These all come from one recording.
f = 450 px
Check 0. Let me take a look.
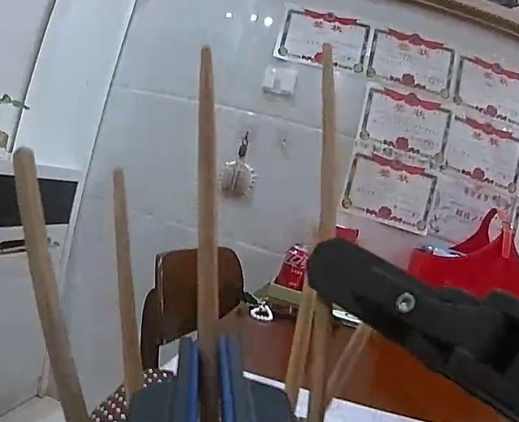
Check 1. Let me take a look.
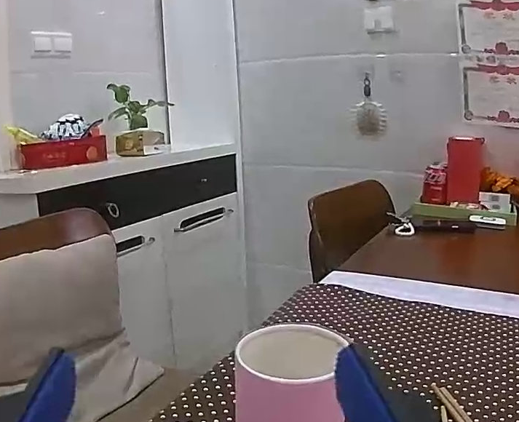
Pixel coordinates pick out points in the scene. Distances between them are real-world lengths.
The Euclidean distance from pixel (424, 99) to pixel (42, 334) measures 1.22 m.
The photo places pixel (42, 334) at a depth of 0.75 m.
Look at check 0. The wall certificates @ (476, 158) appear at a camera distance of 1.22 m.
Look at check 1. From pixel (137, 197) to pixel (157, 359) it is 0.54 m.
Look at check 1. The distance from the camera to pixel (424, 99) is 1.30 m.
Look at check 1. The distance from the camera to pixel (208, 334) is 1.59 m.
